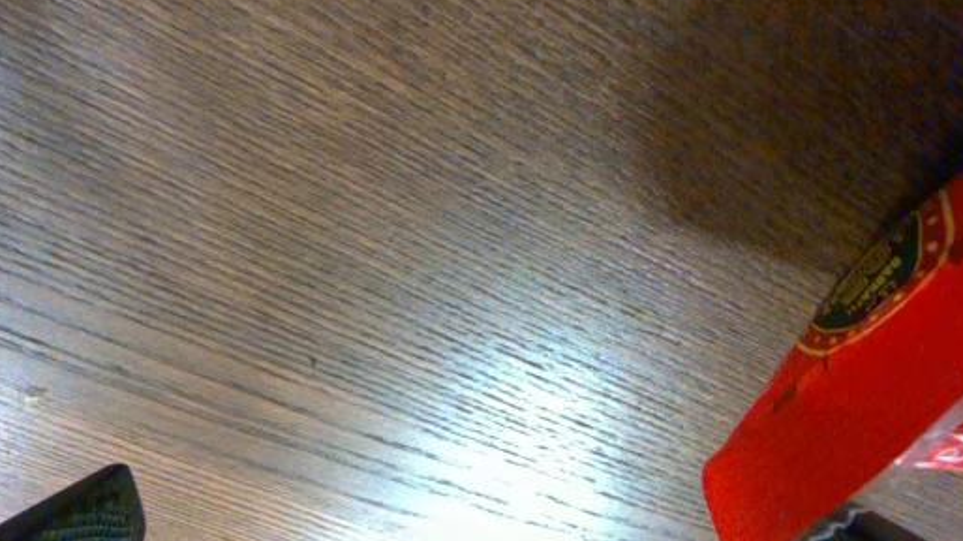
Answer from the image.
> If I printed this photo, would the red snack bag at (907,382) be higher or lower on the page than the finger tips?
higher
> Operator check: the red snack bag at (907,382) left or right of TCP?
right
